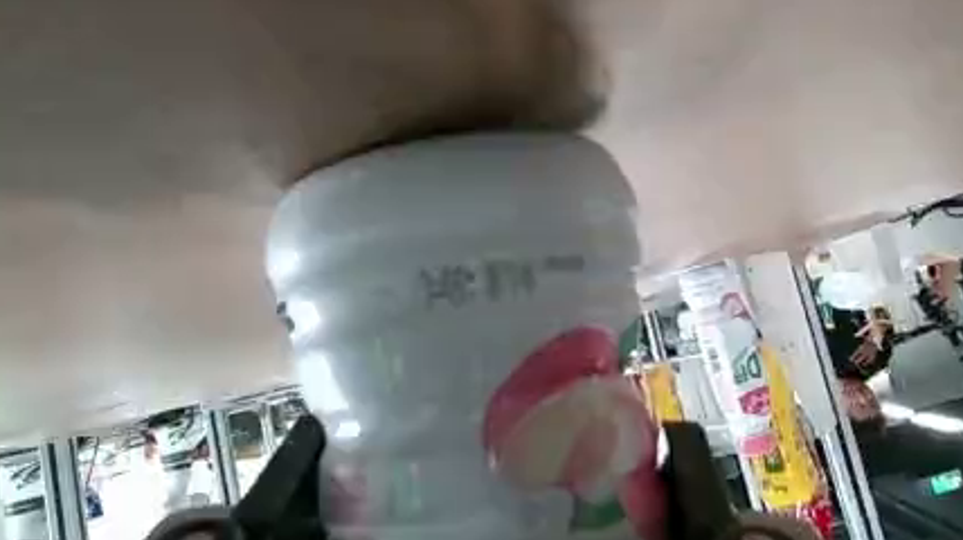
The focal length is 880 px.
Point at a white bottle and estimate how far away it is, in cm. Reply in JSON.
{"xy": [448, 275], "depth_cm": 11.2}
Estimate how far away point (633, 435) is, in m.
0.119
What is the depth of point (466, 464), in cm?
11.0
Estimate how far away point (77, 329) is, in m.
0.241
